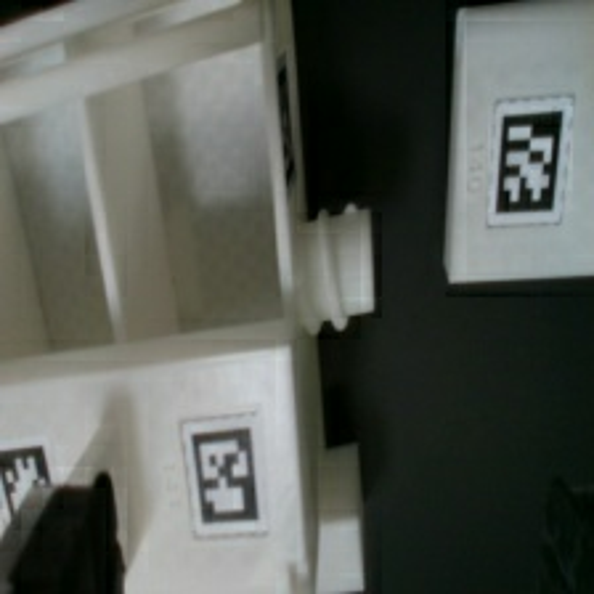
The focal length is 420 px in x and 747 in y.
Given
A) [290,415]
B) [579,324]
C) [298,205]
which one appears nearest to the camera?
[290,415]

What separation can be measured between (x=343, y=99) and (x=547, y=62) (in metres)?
0.069

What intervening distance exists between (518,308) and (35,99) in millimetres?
177

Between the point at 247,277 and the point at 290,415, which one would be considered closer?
the point at 290,415

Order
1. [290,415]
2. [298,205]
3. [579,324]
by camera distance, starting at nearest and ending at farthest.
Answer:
1. [290,415]
2. [298,205]
3. [579,324]

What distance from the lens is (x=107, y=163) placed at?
142 millimetres

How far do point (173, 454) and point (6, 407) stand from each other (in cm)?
5.9

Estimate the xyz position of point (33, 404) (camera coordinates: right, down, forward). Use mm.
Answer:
(-90, 21, 141)

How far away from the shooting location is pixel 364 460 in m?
0.195

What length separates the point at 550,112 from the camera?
0.470 ft

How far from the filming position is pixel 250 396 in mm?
128

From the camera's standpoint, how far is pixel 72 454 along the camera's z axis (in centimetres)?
14.2

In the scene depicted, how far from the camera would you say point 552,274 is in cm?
15.4

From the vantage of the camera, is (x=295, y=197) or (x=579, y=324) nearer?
(x=295, y=197)

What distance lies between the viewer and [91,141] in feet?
0.444

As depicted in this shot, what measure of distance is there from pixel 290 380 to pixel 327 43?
7.6cm

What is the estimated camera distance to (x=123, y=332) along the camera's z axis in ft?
0.479

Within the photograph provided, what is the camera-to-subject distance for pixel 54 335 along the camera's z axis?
0.198 meters

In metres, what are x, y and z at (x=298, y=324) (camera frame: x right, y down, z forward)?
(-0.001, 0.006, 0.136)

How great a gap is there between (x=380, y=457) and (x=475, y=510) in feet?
0.151

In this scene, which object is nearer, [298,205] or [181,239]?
[298,205]

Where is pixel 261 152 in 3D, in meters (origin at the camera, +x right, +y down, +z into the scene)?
(-0.016, -0.031, 0.167)

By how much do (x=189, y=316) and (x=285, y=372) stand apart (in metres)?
0.077
